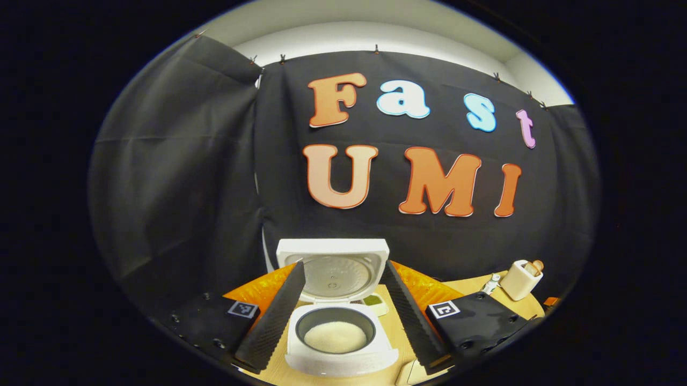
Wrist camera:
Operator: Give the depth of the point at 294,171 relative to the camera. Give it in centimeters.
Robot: about 82.8 cm
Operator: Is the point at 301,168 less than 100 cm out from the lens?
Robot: yes
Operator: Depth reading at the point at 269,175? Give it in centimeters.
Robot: about 83.3 cm
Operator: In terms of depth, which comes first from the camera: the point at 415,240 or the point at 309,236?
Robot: the point at 415,240
